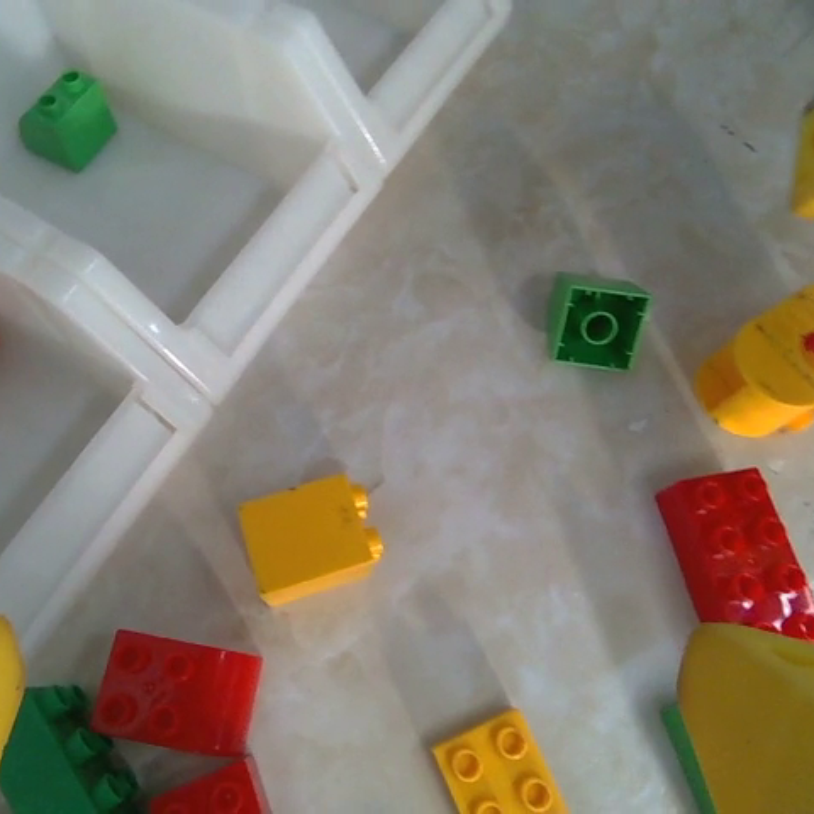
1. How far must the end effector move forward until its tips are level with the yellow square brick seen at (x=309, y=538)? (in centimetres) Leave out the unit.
10.9
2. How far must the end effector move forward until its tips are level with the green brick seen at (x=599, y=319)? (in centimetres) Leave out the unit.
18.4
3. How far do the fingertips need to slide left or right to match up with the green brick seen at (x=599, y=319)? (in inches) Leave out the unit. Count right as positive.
3.9
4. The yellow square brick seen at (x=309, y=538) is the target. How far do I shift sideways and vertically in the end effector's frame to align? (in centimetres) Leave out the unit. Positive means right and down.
(-1.3, 6.1)
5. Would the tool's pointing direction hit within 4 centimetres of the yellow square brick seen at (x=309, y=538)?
nope
